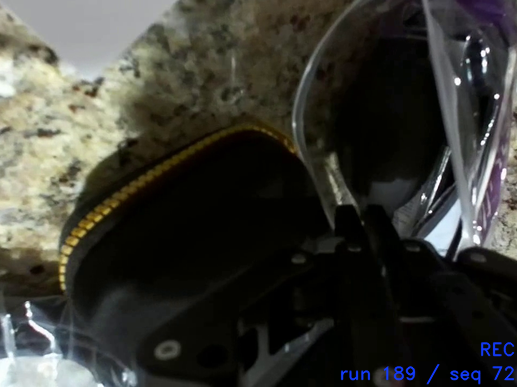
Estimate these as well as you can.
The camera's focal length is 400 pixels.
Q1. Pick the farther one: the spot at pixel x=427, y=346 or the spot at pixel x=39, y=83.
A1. The spot at pixel x=39, y=83

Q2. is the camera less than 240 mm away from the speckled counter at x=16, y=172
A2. Yes

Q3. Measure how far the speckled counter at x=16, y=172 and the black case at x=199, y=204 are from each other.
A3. 67 mm

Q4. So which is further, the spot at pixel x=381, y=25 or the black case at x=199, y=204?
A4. The spot at pixel x=381, y=25

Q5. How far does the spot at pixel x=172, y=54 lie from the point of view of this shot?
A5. 161 mm

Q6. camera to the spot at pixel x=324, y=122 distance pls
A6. 210 mm

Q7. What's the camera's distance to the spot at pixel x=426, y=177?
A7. 182 mm

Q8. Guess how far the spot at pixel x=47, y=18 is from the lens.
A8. 99 mm

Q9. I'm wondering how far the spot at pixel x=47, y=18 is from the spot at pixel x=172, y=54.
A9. 65 mm

